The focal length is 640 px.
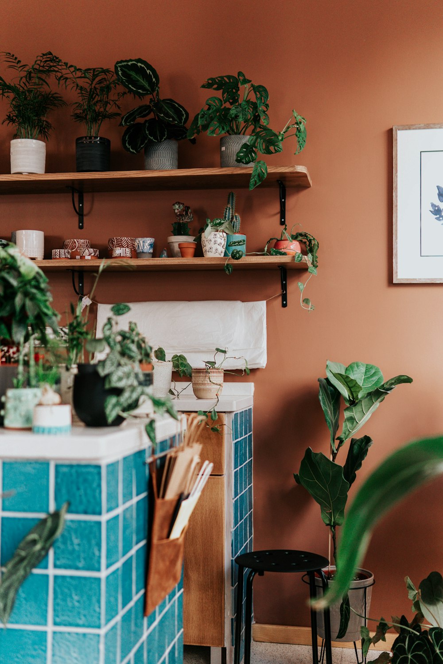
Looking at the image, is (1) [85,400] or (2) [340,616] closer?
(1) [85,400]

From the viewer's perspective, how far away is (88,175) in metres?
2.71

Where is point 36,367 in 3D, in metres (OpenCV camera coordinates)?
(-0.39, 0.07, 1.34)

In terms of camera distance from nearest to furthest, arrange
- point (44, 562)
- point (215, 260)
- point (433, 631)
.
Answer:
point (44, 562) < point (433, 631) < point (215, 260)

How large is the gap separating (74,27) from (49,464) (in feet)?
8.29

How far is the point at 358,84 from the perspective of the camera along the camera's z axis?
109 inches

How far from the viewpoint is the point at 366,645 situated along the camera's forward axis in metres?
2.17

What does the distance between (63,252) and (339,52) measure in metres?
1.49

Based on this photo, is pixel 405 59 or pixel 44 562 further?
pixel 405 59

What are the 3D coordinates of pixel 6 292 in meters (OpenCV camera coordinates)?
(-0.42, -0.08, 1.24)

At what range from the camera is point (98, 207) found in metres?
2.96

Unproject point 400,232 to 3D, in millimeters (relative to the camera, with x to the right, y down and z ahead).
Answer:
(758, -422, 2711)

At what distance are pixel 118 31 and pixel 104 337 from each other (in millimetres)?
2210

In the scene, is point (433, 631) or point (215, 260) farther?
point (215, 260)

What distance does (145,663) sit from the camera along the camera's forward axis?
131cm

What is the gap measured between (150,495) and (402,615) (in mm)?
1587

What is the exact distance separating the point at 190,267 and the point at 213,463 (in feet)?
2.89

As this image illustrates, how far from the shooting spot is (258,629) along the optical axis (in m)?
2.74

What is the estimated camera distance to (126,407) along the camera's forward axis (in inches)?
48.6

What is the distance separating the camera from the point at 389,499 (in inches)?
22.9

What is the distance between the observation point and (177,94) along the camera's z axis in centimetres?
290

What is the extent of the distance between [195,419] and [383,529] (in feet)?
5.48

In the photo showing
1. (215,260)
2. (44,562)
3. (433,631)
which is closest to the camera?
(44,562)
